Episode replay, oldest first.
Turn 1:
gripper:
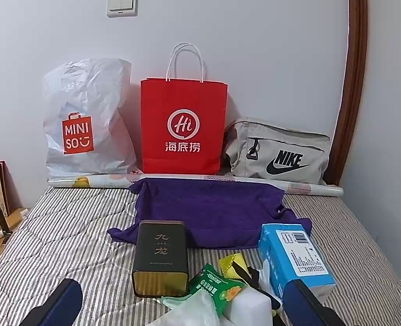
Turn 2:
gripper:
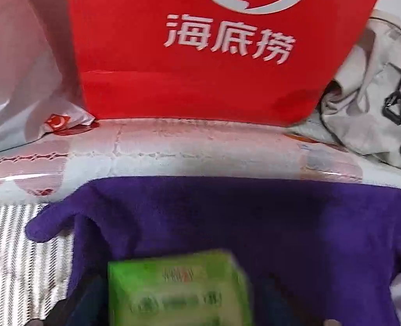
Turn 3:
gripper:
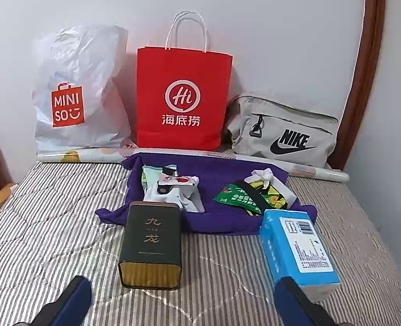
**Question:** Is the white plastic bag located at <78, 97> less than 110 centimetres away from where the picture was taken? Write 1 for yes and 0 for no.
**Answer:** 1

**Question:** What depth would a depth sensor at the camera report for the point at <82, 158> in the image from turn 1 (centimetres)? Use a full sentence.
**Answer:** The camera sees the point at <82, 158> in the image from turn 1 at a depth of 56.7 centimetres.

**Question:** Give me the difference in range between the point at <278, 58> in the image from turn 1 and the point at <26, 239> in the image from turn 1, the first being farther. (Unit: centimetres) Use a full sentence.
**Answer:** The extra depth of the point at <278, 58> in the image from turn 1 over the point at <26, 239> in the image from turn 1 is 33.7 centimetres.

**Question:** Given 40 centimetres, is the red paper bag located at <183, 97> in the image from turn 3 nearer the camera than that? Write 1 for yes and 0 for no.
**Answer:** 0

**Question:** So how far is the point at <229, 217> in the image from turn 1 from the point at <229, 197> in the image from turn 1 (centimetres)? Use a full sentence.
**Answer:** A straight line from the point at <229, 217> in the image from turn 1 to the point at <229, 197> in the image from turn 1 would be 8.5 centimetres long.

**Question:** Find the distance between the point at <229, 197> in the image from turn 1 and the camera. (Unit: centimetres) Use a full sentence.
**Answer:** The point at <229, 197> in the image from turn 1 has a depth from the camera of 60.7 centimetres.

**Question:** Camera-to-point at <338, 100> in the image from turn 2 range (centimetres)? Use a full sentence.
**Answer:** The point at <338, 100> in the image from turn 2 has a depth from the camera of 24.3 centimetres.

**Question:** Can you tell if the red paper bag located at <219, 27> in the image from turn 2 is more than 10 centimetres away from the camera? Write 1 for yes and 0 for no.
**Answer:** 1

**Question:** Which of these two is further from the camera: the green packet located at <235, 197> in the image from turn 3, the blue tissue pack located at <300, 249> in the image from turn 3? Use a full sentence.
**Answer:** When the green packet located at <235, 197> in the image from turn 3 and the blue tissue pack located at <300, 249> in the image from turn 3 are compared by camera distance, the farther is the green packet.

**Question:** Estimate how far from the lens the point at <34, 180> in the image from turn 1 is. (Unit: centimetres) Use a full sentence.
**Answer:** The point at <34, 180> in the image from turn 1 appears at a camera distance of 74.0 centimetres.

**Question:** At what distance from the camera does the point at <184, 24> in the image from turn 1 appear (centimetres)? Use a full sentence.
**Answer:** The point at <184, 24> in the image from turn 1 sits 64.8 centimetres from the camera.

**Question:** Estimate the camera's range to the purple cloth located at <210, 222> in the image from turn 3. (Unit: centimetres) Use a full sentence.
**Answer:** The camera is separated from the purple cloth located at <210, 222> in the image from turn 3 by 39.3 centimetres.

